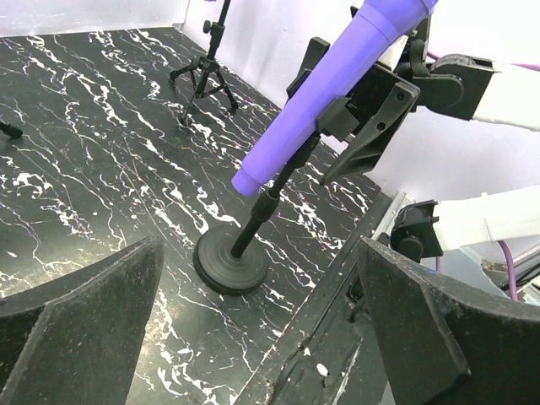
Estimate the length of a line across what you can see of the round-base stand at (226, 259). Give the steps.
Real size ≈ 10.4 cm
Edge pixels: (198, 242), (262, 281)
Size in pixels = √((262 − 198)² + (281 − 242)²) = 75 px
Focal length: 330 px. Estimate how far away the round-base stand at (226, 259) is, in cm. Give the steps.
Depth = focal length × real size / size in pixels = 330 × 10.4 / 75 = 45.8 cm
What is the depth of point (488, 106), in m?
0.362
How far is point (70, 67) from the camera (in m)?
0.610
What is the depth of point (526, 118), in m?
0.359
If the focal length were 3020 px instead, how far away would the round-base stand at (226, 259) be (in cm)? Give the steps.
Depth = focal length × real size / size in pixels = 3020 × 10.4 / 75 = 418.8 cm
